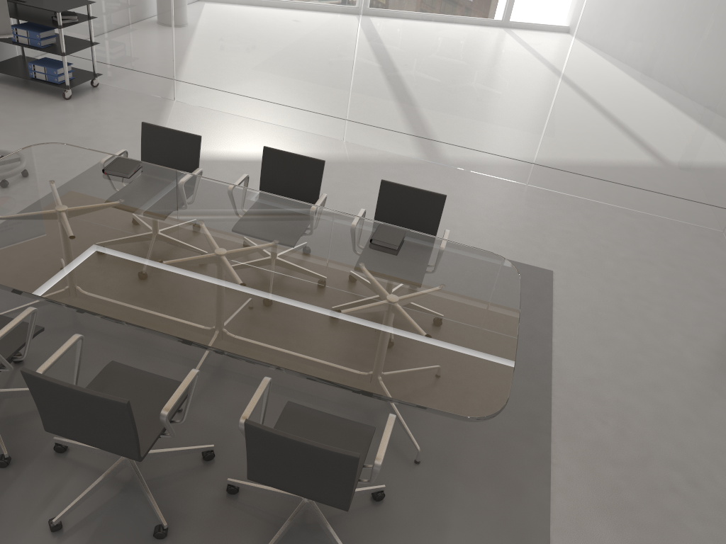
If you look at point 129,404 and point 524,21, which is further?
point 524,21

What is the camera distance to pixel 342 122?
6299mm

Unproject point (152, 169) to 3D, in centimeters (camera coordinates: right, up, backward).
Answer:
(-126, 62, -378)

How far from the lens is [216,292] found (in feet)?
9.49

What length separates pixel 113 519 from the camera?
8.77ft

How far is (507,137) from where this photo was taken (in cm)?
595

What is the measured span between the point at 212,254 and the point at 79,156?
1316 mm

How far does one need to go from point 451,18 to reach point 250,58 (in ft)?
6.57

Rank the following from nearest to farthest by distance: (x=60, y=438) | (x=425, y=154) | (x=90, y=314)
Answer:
1. (x=90, y=314)
2. (x=60, y=438)
3. (x=425, y=154)

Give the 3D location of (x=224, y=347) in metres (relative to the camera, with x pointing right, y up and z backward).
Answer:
(-0.57, -0.31, -2.60)

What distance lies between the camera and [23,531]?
101 inches

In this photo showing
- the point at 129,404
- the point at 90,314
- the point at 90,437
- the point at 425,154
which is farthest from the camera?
the point at 425,154

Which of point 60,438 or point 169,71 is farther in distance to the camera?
point 169,71

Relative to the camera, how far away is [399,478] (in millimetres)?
3057

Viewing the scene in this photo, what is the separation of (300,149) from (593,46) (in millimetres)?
2767

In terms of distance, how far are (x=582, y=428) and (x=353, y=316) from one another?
61.8 inches

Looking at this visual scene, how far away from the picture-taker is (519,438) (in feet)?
11.1

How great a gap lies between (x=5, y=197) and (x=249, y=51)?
3.46 metres

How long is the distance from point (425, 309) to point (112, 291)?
143cm

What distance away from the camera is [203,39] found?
622cm

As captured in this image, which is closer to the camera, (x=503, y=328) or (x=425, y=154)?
(x=503, y=328)

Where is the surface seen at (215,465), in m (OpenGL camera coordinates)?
(-0.69, -0.92, -2.97)

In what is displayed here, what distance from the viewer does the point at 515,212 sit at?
561 centimetres
